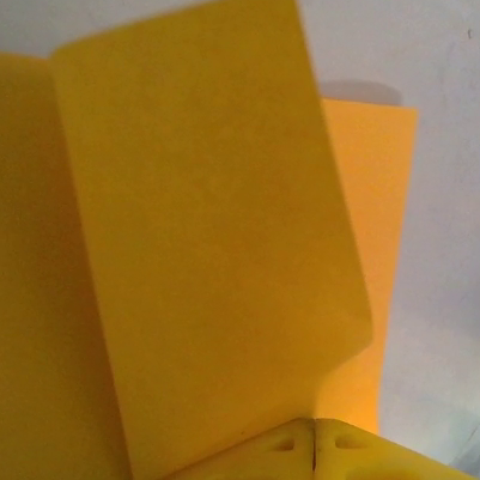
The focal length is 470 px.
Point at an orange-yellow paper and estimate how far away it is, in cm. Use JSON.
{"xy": [228, 274], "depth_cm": 6.7}
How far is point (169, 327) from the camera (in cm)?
6.3
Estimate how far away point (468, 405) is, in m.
0.16
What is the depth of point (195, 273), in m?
0.06
